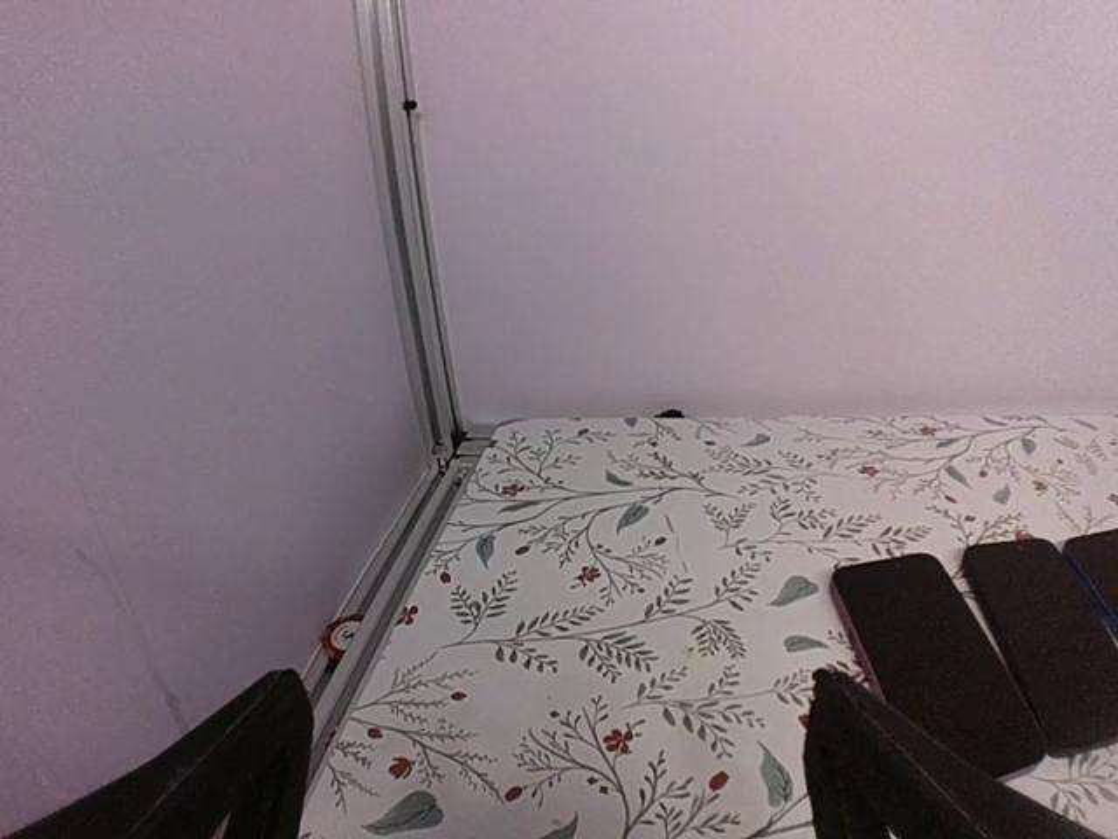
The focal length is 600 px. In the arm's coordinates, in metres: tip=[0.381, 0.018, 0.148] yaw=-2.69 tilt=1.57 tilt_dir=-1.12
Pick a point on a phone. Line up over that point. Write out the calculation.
Phone: pixel (933, 665)
Going straight down, the gripper lands: below the image
Offset right in the image: about 0.169 m
Offset up in the image: about 0.090 m
Image right, in the arm's axes = (cos(yaw), sin(yaw)) = (cos(-2.69), sin(-2.69)) = (-0.900, -0.436)
Image up, in the arm's axes = (-sin(yaw), cos(yaw)) = (0.436, -0.900)
Move = offset right * image right + offset up * image up = 0.169 * (-0.900, -0.436) + 0.090 * (0.436, -0.900) = (-0.113, -0.155) m
Target = tip + move = (0.381, 0.018) + (-0.113, -0.155) = (0.268, -0.137) m
Length of the move = sqrt((-0.113)^2 + (-0.155)^2) = 0.192 m
Lined up before the move (within 0.02 m)? 0.192 >= 0.02, so no
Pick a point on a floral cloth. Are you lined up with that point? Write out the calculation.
Floral cloth: pixel (619, 621)
Going straight down, the gripper lands: below the image
Offset right in the image: about 0.022 m
Offset up in the image: about 0.159 m
Image right, in the arm's axes = (cos(yaw), sin(yaw)) = (cos(-2.69), sin(-2.69)) = (-0.900, -0.436)
Image up, in the arm's axes = (-sin(yaw), cos(yaw)) = (0.436, -0.900)
Move = offset right * image right + offset up * image up = 0.022 * (-0.900, -0.436) + 0.159 * (0.436, -0.900) = (0.050, -0.153) m
Target = tip + move = (0.381, 0.018) + (0.050, -0.153) = (0.431, -0.135) m
Length of the move = sqrt(0.050^2 + (-0.153)^2) = 0.161 m
Lined up (within 0.02 m)? 0.161 >= 0.02, so no
